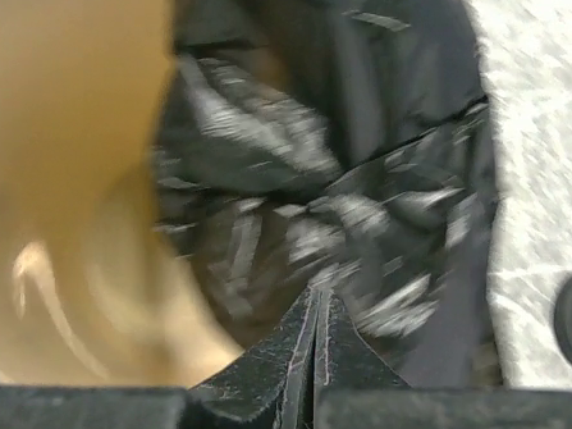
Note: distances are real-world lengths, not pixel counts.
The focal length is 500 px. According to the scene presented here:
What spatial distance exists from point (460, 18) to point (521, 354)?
1.292ft

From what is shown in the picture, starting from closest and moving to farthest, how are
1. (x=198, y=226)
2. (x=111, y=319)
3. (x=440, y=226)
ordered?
(x=440, y=226), (x=198, y=226), (x=111, y=319)

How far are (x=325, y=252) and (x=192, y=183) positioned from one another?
5.8 cm

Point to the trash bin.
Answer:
(35,140)

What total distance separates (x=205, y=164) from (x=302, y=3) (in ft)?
0.22

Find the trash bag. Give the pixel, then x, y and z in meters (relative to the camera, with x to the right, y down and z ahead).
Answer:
[329,153], at (0.016, -0.022, 0.181)

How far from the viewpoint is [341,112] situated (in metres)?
0.18

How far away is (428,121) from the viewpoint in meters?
0.18

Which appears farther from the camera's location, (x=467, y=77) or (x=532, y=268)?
(x=532, y=268)

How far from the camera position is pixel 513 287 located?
0.49m

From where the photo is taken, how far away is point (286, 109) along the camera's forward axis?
184mm

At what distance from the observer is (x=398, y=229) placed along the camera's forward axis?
172 mm

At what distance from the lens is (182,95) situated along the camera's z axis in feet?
0.64

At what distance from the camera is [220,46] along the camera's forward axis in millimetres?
191

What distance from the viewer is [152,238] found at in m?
0.43

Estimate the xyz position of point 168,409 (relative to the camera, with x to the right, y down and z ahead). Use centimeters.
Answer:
(-0.8, 1.3, 3.4)

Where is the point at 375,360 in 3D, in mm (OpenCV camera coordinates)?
(16, 27, 90)

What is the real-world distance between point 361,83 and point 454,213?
0.181ft

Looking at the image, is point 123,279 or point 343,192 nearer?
point 343,192
